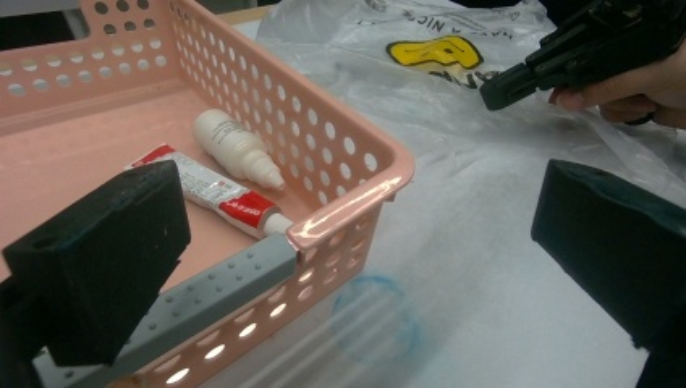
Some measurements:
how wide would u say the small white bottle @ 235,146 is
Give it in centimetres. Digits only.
2.9
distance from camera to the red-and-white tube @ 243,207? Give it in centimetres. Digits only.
20.2
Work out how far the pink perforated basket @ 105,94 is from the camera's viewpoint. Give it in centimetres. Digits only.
29.6
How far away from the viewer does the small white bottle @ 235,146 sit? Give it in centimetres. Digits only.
22.5
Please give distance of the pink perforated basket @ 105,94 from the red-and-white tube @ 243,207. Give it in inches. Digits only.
7.7
